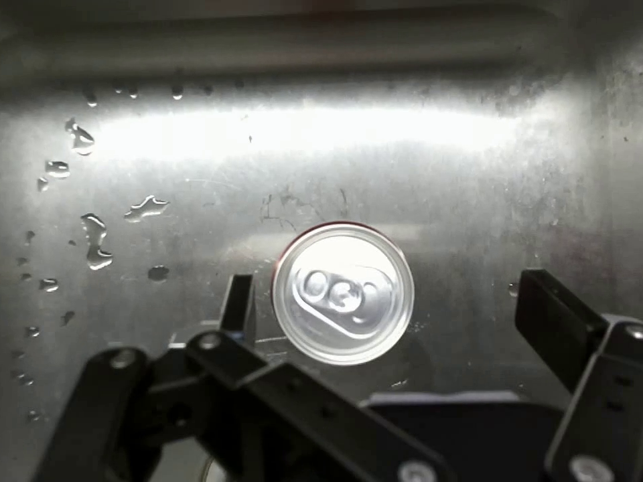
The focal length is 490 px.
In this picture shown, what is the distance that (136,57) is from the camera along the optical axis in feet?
0.901

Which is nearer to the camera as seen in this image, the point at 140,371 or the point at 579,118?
the point at 140,371

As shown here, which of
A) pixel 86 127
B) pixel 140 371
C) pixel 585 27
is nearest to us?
pixel 140 371

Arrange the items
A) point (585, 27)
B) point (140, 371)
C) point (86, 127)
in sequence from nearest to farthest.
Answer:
1. point (140, 371)
2. point (585, 27)
3. point (86, 127)

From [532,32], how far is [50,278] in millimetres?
307

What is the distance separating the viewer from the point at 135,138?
284 millimetres

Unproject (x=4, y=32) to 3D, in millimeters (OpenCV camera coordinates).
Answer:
(-170, -112, 252)

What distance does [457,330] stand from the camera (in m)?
0.292

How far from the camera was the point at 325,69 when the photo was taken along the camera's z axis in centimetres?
28.2

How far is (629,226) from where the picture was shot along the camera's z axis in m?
0.265

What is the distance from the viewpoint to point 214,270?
0.289 meters

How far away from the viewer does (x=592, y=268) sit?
11.28 inches

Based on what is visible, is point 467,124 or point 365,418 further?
point 467,124

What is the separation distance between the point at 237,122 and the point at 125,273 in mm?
112

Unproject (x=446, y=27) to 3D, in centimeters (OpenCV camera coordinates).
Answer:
(6.8, -11.7, 27.0)

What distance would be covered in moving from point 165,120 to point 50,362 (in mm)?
159

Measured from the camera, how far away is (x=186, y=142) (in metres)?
0.285

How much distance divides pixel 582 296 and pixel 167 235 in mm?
242

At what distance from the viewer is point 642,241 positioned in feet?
0.846

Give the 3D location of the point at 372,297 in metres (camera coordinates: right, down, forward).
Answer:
(0.019, 0.021, 0.186)

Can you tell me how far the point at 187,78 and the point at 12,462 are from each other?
0.825 feet

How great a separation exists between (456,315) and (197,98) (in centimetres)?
19.9
